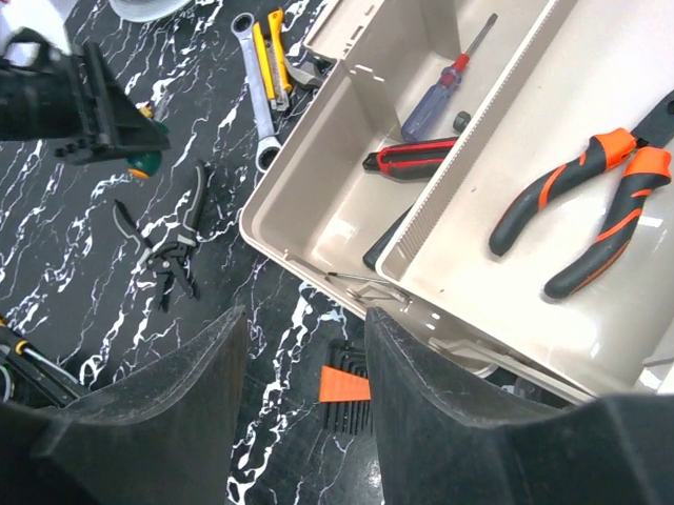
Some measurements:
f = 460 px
In camera coordinates, the small screwdriver seen at (448,79) has a depth of 431 mm.
The distance between the lens and pixel (389,436) is 107 mm.
Pixel (150,60) is at a depth of 600 mm.
Ranking pixel (187,412) and pixel (264,119) by depth, the farther comes out as pixel (264,119).
